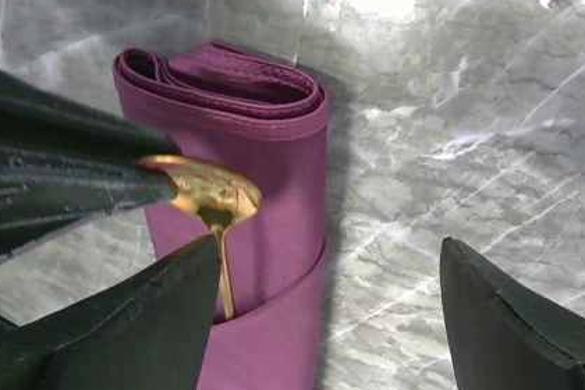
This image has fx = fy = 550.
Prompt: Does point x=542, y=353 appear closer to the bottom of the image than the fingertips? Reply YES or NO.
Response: YES

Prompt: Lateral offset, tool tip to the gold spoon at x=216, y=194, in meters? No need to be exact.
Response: Left: 0.04 m

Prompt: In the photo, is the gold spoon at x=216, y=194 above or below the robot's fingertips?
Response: Above

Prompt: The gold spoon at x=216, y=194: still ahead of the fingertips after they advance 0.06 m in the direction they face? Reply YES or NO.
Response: NO

